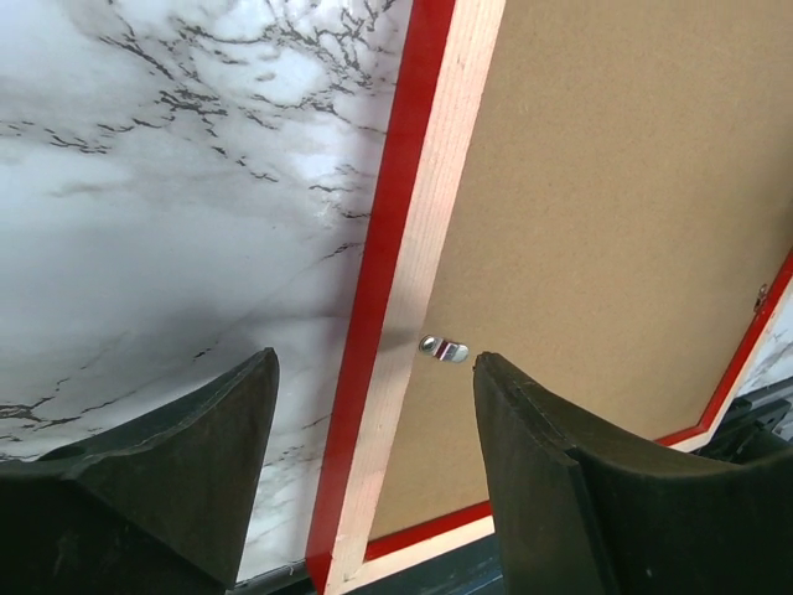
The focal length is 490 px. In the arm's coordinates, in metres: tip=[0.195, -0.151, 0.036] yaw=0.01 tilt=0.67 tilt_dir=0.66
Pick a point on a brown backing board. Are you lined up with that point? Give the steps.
Brown backing board: pixel (621, 229)
Spot straight below the gripper: (361, 347)
Offset right in the picture ≈ 0.135 m
Offset up in the picture ≈ 0.014 m
Picture right, in the arm's axes = (cos(yaw), sin(yaw)) = (cos(0.01), sin(0.01)) = (1.000, 0.010)
Picture up, in the arm's axes = (-sin(yaw), cos(yaw)) = (-0.010, 1.000)
Move = offset right × picture right + offset up × picture up = 0.135 × (1.000, 0.010) + 0.014 × (-0.010, 1.000) = (0.135, 0.015) m
Goal = tip + move = (0.195, -0.151) + (0.135, 0.015) = (0.330, -0.136) m
Distance to move = √(0.135² + 0.015²) = 0.136 m
Lined up (within 0.02 m)? 0.136 ≥ 0.02, so no
